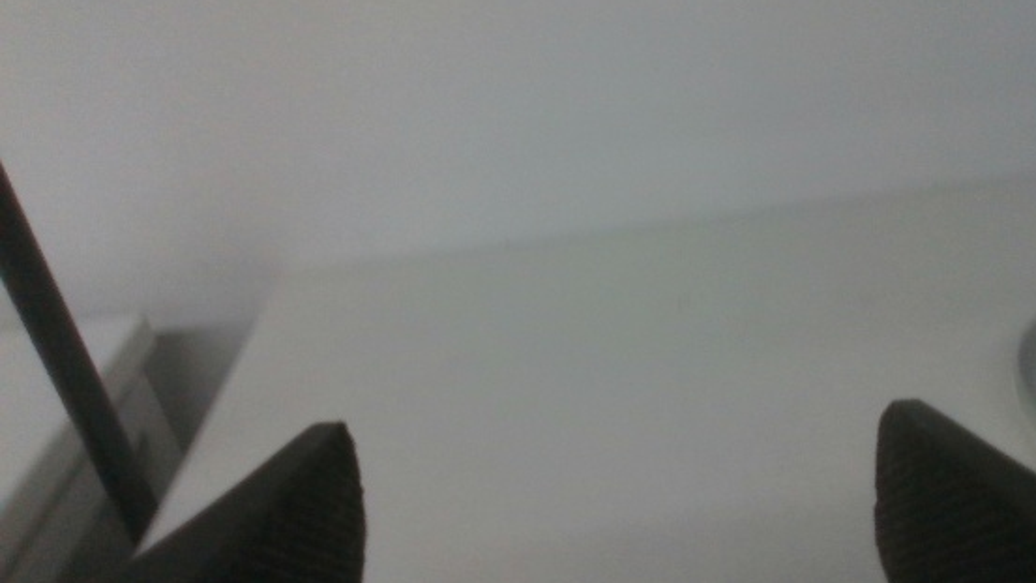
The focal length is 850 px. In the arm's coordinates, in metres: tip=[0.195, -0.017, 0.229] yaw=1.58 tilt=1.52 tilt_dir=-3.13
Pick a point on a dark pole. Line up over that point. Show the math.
Dark pole: at (30, 284)
Where the gripper would land: below the image
Offset right in the image ≈ -0.251 m
Offset up in the image ≈ 0.228 m
Image right, in the arm's axes = (cos(yaw), sin(yaw)) = (cos(1.58), sin(1.58)) = (-0.009, 1.000)
Image up, in the arm's axes = (-sin(yaw), cos(yaw)) = (-1.000, -0.009)
Move = offset right * image right + offset up * image up = -0.251 * (-0.009, 1.000) + 0.228 * (-1.000, -0.009) = (-0.226, -0.253) m
Target = tip + move = (0.195, -0.017) + (-0.226, -0.253) = (-0.031, -0.270) m
Distance to move = sqrt((-0.226)^2 + (-0.253)^2) = 0.339 m
Lined up before moving (within 0.02 m)? 0.339 >= 0.02, so no
